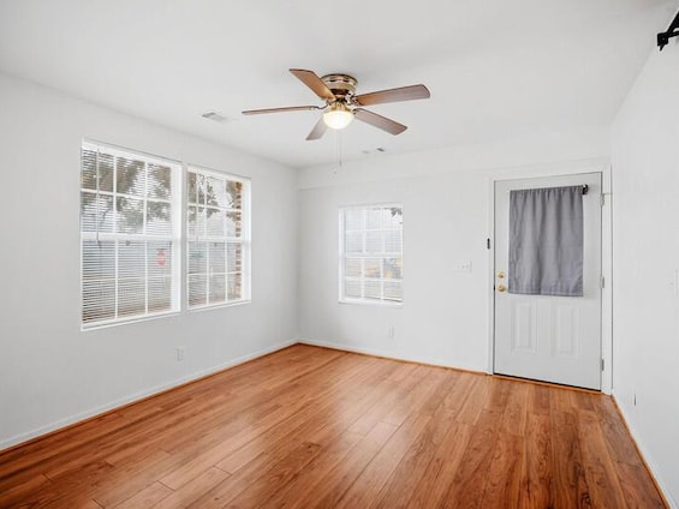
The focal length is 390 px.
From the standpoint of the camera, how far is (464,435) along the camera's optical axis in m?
2.88

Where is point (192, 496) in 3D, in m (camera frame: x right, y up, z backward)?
(-0.81, -1.33, -2.12)

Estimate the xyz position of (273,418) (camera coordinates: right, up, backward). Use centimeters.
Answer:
(-54, -132, -312)

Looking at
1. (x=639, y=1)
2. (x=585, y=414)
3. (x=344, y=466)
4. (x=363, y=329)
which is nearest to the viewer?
(x=639, y=1)

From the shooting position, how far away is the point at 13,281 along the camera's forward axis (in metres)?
2.63

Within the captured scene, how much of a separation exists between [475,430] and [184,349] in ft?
9.08

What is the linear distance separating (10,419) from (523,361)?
4.46 meters

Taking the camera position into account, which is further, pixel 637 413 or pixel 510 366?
pixel 510 366

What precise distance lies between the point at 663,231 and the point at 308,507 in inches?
95.3

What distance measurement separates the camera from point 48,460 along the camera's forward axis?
2453 mm

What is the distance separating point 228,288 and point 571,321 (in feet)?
12.0

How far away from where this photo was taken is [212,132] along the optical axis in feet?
12.7

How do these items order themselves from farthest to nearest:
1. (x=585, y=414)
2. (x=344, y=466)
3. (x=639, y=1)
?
(x=585, y=414), (x=344, y=466), (x=639, y=1)

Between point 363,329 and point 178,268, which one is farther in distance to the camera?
point 363,329

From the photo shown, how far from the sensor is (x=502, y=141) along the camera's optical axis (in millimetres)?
4200

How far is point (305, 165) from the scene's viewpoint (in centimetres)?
537

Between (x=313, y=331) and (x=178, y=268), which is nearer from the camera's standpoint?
(x=178, y=268)

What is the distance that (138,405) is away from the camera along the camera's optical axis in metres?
3.34

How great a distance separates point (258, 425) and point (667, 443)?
2.54 metres

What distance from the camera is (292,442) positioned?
2731 mm

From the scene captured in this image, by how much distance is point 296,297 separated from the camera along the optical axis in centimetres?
561

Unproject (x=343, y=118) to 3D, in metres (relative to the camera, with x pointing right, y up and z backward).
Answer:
(0.02, 0.91, -2.61)

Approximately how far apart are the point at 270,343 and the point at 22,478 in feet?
9.88
